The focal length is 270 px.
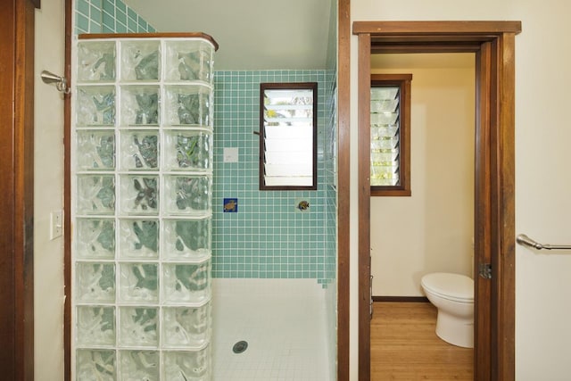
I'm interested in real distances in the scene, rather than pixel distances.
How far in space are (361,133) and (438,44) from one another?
586 mm

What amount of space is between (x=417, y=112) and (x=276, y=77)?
1400mm

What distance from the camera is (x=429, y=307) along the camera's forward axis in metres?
2.51

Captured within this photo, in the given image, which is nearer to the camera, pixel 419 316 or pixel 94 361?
pixel 94 361

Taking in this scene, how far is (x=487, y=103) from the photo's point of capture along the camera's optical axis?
123cm

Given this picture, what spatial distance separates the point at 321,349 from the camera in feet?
6.09

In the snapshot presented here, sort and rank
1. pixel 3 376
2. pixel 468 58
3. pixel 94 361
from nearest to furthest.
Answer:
1. pixel 3 376
2. pixel 94 361
3. pixel 468 58

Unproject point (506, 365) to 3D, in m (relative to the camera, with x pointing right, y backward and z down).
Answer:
(1.00, -1.20, 0.79)

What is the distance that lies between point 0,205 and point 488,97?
82.6 inches

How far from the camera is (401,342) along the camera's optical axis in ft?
6.61

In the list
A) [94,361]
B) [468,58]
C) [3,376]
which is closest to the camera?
[3,376]

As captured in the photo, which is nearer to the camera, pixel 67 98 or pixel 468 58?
pixel 67 98

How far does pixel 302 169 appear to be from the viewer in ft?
8.29

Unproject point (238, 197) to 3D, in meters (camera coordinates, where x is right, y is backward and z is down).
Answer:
(-0.44, -2.50, 0.07)

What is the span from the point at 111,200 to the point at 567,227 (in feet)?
6.82

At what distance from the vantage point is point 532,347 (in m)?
1.21

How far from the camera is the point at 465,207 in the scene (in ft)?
8.38

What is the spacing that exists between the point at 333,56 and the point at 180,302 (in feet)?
5.07

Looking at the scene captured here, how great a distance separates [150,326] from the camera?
3.97 feet

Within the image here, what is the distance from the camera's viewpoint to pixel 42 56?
1.10 m

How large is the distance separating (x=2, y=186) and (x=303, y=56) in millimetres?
2010

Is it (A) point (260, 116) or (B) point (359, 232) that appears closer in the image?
(B) point (359, 232)

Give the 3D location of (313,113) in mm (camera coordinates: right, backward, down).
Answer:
(261, -2465, -712)
